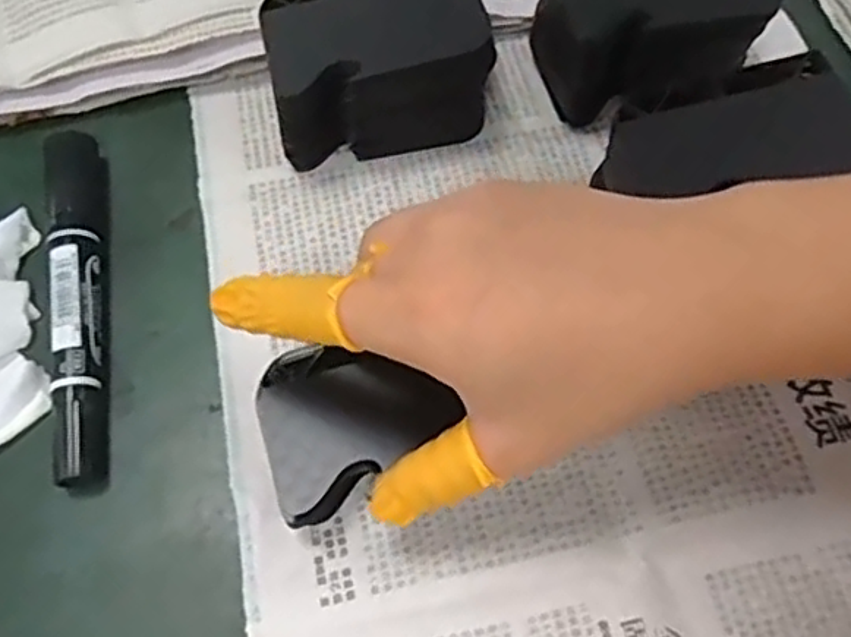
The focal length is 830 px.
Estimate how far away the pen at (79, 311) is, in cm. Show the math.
Edge pixels: (74, 130), (83, 490)
Actual span across the view ≈ 13.7 cm
Apparent span = √((83 − 74)² + (490 − 130)²) = 360 px
Distance from the camera = focal length × actual span ÷ apparent span = 830 × 13.7 ÷ 360 = 31.6 cm
